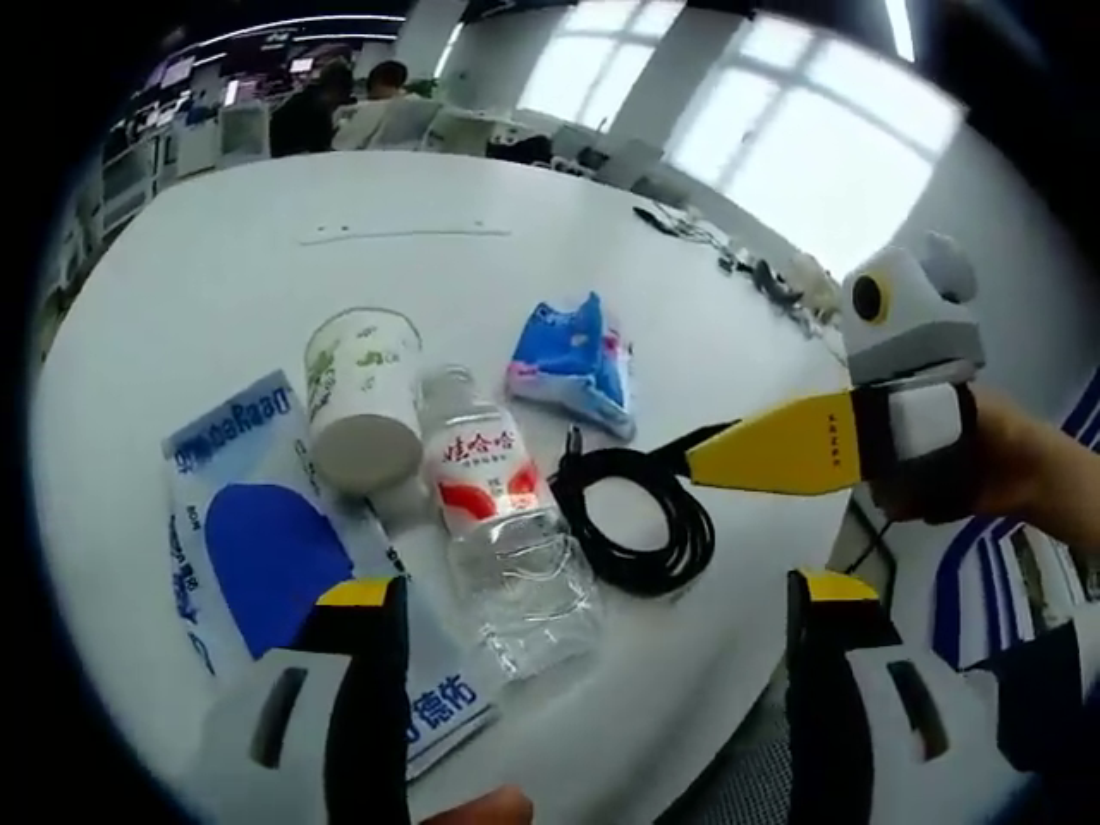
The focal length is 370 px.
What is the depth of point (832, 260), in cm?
169.7
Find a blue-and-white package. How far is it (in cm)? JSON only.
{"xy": [571, 360], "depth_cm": 28.7}
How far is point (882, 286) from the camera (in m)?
0.124
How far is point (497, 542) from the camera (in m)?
0.144
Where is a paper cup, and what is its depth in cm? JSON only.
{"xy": [365, 351], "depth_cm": 14.7}
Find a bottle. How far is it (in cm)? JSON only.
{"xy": [521, 571], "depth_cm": 14.9}
